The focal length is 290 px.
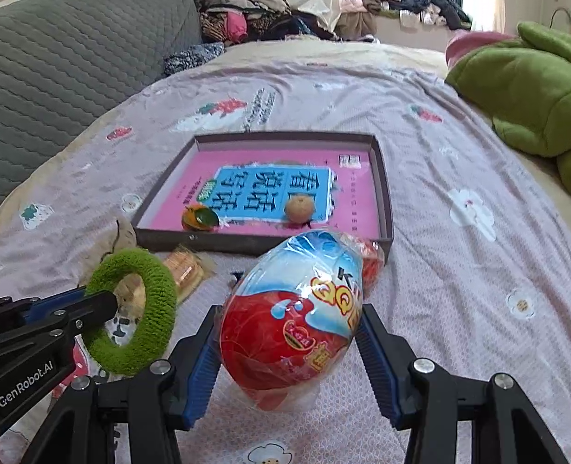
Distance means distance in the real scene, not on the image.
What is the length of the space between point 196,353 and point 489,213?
1.236 ft

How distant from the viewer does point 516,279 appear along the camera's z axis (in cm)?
22.4

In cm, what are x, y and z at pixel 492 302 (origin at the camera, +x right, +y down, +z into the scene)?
(19.7, 6.6, 21.3)

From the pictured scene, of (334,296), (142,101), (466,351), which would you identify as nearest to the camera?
(334,296)

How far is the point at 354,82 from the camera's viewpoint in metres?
0.650

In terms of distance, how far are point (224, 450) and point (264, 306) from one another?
0.150 meters

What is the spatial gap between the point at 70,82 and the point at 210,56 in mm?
738

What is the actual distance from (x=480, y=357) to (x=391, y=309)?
95 mm

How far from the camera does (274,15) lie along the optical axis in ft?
4.997

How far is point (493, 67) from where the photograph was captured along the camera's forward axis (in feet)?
1.534

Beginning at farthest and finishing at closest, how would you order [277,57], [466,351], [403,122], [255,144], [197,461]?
[277,57]
[403,122]
[255,144]
[466,351]
[197,461]

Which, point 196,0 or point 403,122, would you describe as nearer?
point 403,122

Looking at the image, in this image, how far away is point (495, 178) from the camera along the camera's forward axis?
0.358 m

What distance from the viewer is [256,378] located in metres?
0.081

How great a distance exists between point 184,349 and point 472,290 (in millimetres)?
258

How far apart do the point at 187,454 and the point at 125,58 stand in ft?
4.128

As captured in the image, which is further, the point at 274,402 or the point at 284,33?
the point at 284,33

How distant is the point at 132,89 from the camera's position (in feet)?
3.066

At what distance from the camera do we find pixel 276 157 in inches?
16.75

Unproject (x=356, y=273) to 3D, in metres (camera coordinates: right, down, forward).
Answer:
(0.026, 0.015, 0.102)

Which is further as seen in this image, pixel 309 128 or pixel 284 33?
pixel 284 33

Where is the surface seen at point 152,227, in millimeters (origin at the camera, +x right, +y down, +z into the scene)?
(-171, -7, 340)

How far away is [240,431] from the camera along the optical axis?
0.163 m
